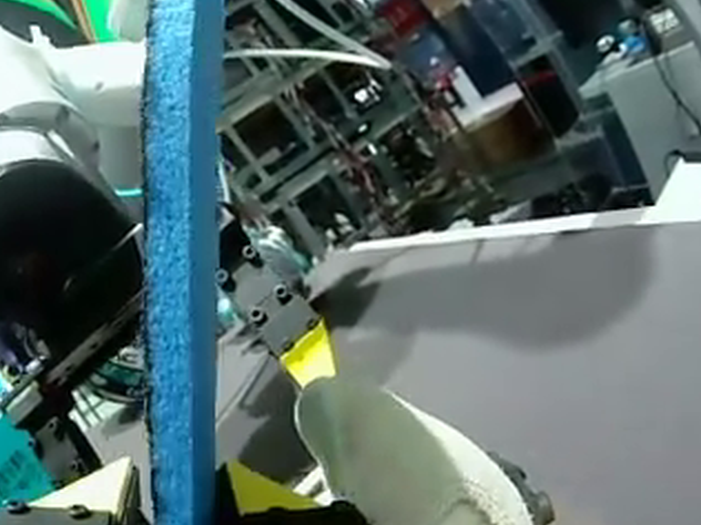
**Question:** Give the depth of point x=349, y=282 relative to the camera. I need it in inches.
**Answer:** I'd estimate 28 inches.

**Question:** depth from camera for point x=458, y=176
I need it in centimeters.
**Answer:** 303 centimeters.

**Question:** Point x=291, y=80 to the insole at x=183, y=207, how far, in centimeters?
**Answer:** Best guess: 245 centimeters.

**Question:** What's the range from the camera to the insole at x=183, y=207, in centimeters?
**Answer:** I'd estimate 6 centimeters.

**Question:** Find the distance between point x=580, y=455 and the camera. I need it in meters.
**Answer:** 0.18 meters, roughly.

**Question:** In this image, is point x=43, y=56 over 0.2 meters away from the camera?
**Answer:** Yes

